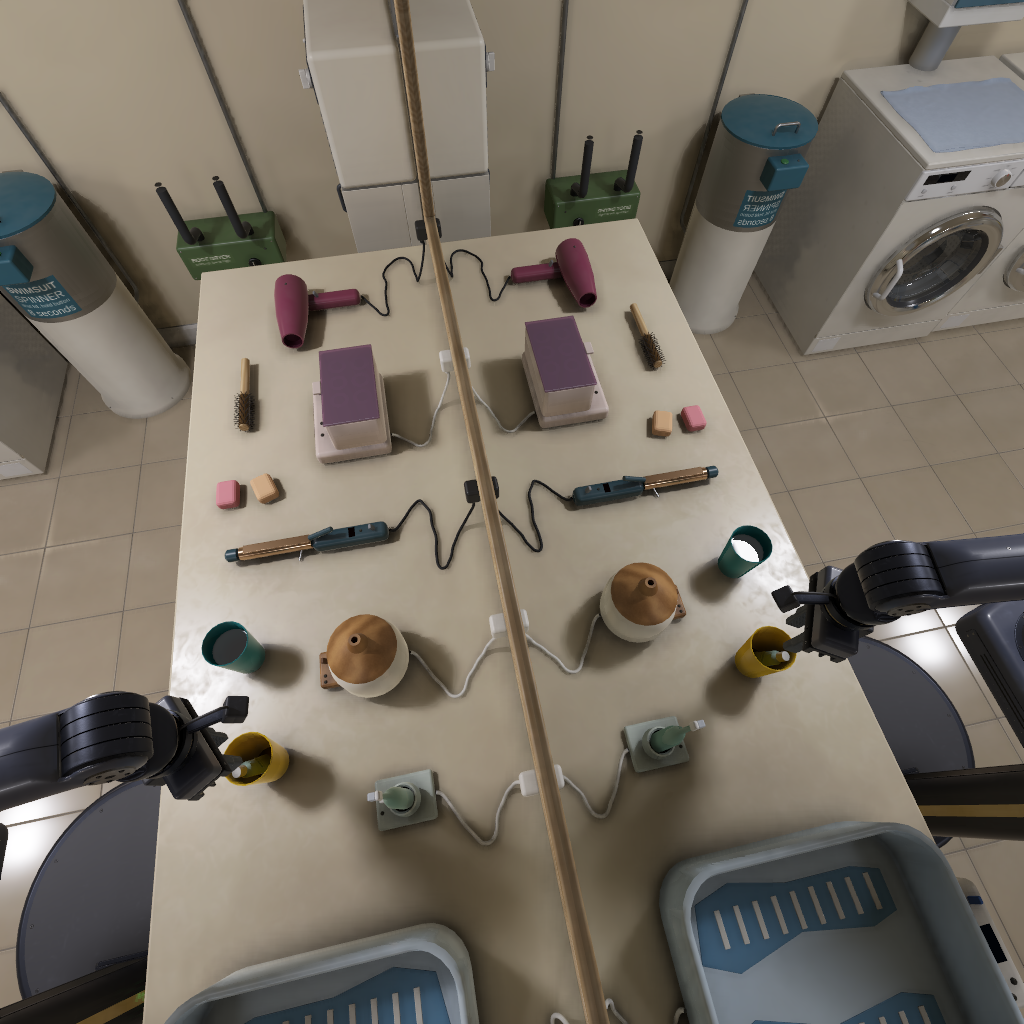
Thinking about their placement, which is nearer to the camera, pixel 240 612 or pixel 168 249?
pixel 240 612

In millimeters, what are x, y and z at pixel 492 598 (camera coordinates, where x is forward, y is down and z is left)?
(1025, 157, 35)

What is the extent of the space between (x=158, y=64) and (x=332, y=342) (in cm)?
114.5

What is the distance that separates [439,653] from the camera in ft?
3.206

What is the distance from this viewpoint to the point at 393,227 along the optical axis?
64.23 inches

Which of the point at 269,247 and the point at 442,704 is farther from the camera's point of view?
the point at 269,247

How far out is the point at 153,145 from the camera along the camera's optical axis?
1.821m

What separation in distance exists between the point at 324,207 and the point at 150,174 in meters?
0.555

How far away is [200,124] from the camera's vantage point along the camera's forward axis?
1.796 metres

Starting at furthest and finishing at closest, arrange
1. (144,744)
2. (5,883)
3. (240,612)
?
(5,883)
(240,612)
(144,744)

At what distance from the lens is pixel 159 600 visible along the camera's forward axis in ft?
6.408

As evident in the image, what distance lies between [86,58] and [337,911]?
223.4 cm

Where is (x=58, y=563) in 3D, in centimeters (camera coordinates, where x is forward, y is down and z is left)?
(201.4, 18.4, 161.7)

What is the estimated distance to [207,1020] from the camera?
2.378 ft

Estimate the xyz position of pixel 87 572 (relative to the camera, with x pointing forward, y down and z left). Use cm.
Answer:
(199.9, 21.4, 150.3)

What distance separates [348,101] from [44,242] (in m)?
1.090

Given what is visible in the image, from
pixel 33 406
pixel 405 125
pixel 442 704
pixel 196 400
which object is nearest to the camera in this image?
pixel 442 704

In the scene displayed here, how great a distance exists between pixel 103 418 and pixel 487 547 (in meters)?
2.096

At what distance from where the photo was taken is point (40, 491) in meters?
2.152

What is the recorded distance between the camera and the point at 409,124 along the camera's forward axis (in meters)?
1.440

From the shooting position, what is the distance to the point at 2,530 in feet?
6.804

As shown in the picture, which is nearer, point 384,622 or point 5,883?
point 384,622

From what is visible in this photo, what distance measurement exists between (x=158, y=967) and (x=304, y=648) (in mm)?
456
